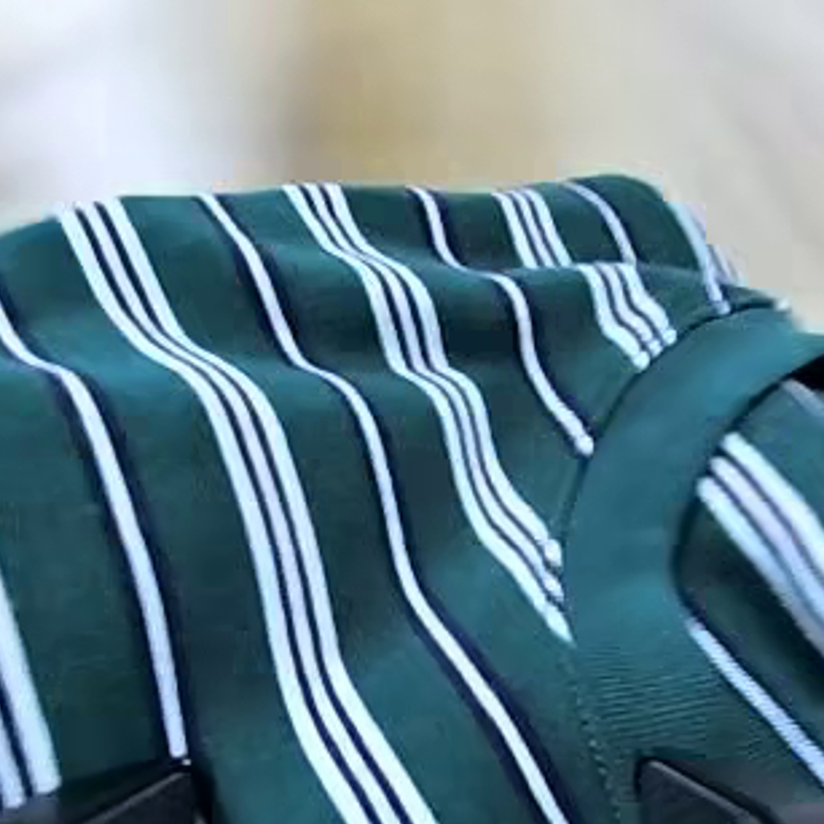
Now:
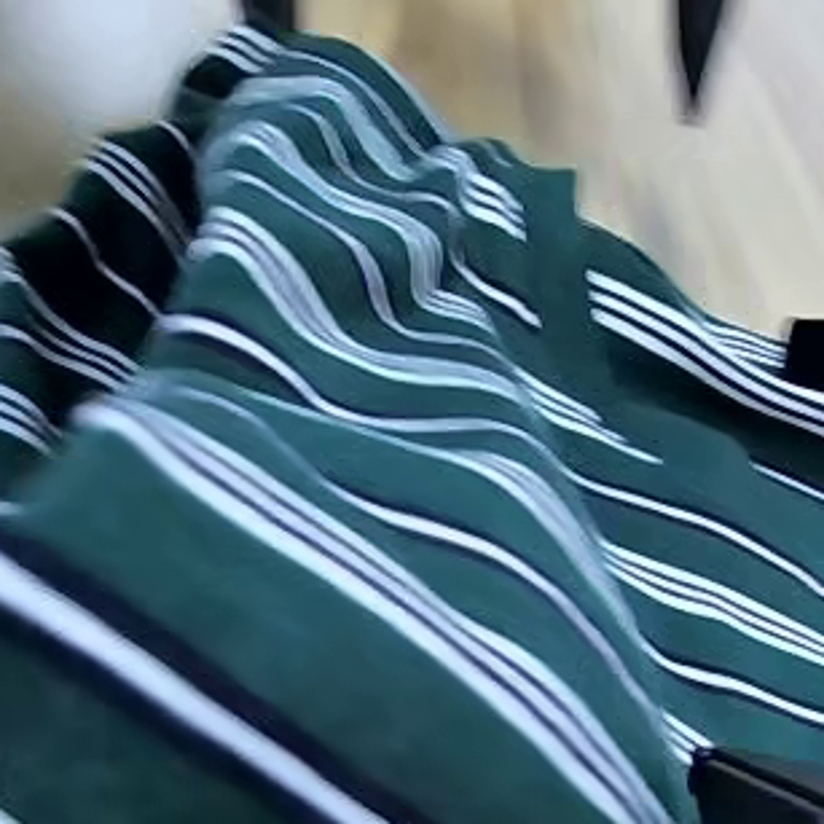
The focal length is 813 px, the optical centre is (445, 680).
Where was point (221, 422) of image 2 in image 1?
moved
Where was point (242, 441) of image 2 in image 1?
moved
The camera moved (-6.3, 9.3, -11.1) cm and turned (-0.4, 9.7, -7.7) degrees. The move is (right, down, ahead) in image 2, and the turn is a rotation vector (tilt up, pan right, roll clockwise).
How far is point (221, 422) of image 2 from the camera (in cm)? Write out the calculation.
Same point in image 1: it moved, so can't triangulate
Depth ≈ 8.7 cm
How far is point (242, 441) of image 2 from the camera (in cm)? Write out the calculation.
Same point in image 1: it moved, so can't triangulate
Depth ≈ 8.7 cm
